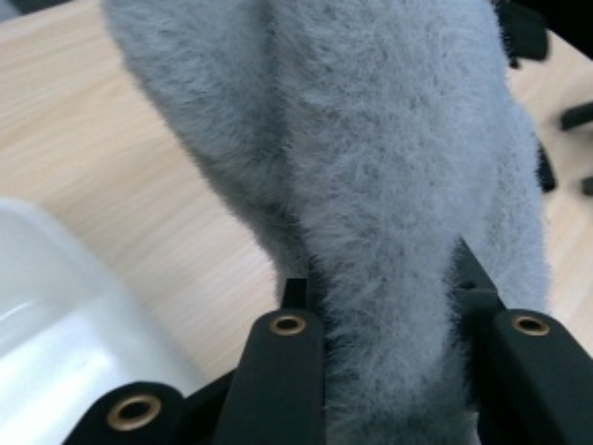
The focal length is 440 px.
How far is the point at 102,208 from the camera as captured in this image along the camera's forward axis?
319 millimetres

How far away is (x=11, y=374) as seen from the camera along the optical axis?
26.0 cm

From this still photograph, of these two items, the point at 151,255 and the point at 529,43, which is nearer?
the point at 151,255

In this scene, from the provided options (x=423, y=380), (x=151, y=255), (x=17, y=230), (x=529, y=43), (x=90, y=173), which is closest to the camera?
(x=423, y=380)

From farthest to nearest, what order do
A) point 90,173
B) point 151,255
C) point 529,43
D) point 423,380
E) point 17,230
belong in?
point 529,43
point 90,173
point 151,255
point 17,230
point 423,380

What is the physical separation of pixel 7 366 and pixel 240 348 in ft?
0.418

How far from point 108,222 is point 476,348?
286mm

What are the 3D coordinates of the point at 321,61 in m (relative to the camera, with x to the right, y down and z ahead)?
(0.005, -0.029, 0.080)

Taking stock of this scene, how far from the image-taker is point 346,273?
0.083 metres

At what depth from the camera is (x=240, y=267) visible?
0.311 meters

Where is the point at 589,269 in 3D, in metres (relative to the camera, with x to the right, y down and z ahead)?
(0.253, 0.040, 0.353)

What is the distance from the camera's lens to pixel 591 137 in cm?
43.8

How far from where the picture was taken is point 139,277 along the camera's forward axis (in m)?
0.298

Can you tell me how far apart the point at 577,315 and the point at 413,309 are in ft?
1.072

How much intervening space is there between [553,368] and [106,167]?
13.06 inches

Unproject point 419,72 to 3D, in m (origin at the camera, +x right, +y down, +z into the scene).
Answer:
(0.024, -0.029, 0.084)

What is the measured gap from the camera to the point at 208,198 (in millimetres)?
335

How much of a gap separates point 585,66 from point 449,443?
0.578 m

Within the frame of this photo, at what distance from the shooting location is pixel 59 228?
0.308m

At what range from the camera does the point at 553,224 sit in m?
0.372

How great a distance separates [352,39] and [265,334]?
0.179 feet

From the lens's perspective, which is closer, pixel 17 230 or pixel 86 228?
pixel 17 230
